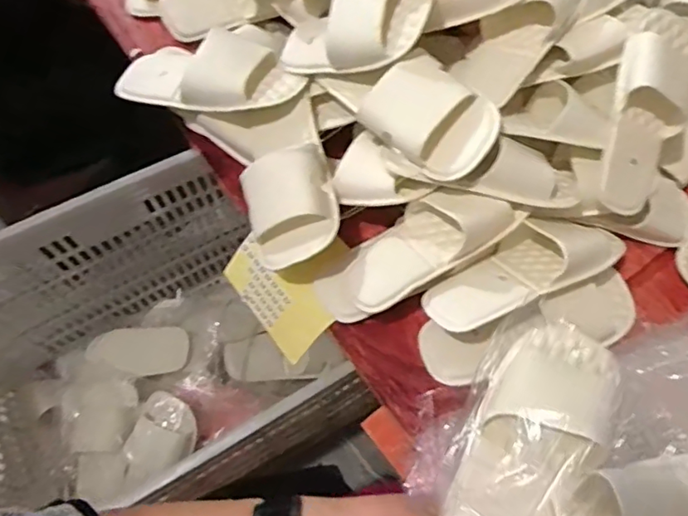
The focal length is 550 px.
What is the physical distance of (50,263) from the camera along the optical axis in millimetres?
1010

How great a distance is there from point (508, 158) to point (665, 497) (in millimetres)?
362

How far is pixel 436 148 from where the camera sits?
611 millimetres

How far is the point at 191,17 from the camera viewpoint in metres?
0.896

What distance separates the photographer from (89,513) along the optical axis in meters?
0.402

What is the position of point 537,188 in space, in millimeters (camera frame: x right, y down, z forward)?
(222, -79, 604)

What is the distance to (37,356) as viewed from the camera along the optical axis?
116.4 centimetres

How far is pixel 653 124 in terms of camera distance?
0.637 meters

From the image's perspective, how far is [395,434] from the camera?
614 millimetres

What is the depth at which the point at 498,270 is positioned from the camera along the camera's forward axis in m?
0.643

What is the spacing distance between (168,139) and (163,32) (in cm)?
37.6

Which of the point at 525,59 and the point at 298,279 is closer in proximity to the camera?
the point at 525,59

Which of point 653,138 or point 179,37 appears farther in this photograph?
point 179,37

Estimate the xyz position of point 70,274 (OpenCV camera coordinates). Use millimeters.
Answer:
(-492, 29, 1059)

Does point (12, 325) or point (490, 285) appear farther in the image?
point (12, 325)

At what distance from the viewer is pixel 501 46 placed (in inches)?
26.17

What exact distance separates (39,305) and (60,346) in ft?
0.459

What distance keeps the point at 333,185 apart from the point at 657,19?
17.23 inches

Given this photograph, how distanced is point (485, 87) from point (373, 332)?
32.8cm

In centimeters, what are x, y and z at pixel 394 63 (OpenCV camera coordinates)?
(5.9, -22.1, 61.7)

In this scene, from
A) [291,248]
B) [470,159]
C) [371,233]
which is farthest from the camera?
[371,233]

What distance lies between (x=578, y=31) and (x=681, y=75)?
13.2cm

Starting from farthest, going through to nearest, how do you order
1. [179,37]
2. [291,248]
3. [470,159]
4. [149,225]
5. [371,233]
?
[149,225]
[179,37]
[371,233]
[291,248]
[470,159]
